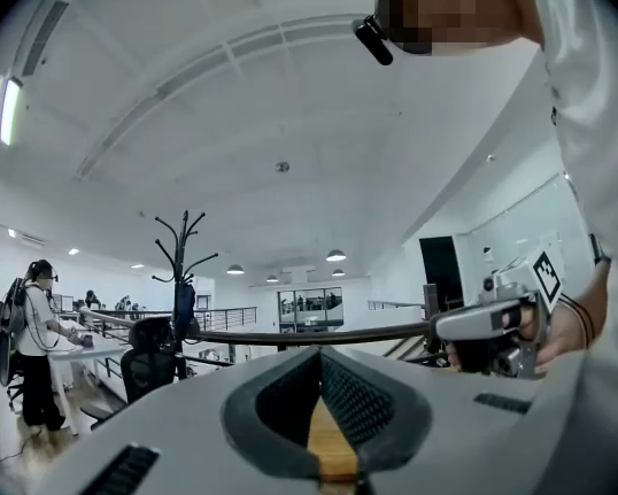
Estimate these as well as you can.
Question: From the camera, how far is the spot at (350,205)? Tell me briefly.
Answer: The spot at (350,205) appears at a camera distance of 4.257 m.

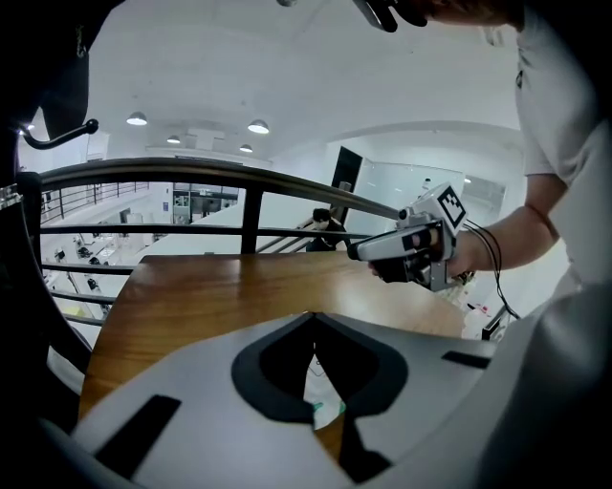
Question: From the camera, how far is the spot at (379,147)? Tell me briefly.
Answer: The spot at (379,147) appears at a camera distance of 3.476 m.

